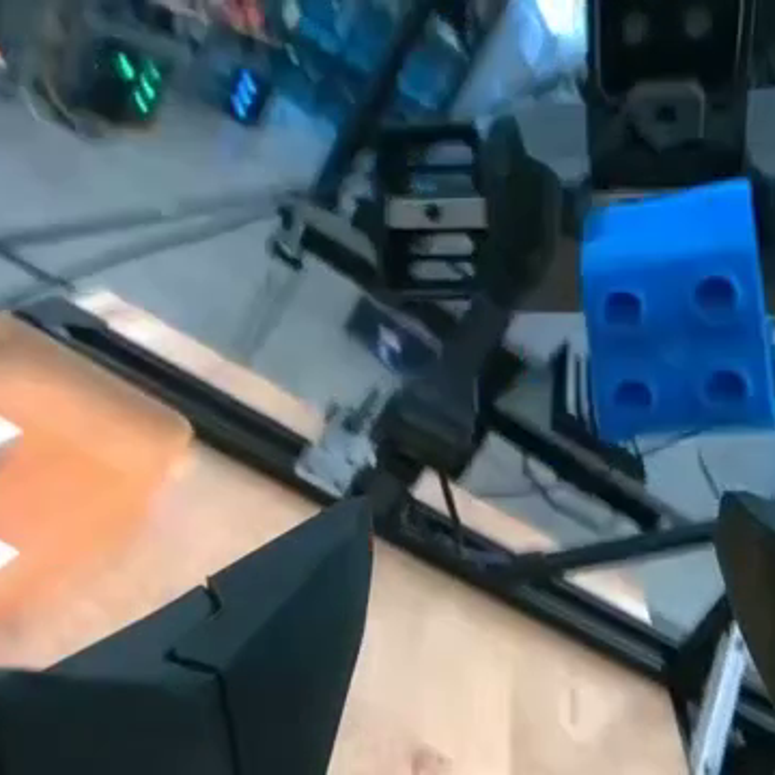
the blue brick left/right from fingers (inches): 1.0 right
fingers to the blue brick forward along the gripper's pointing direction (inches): 0.9
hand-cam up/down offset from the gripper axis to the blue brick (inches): 1.1 up
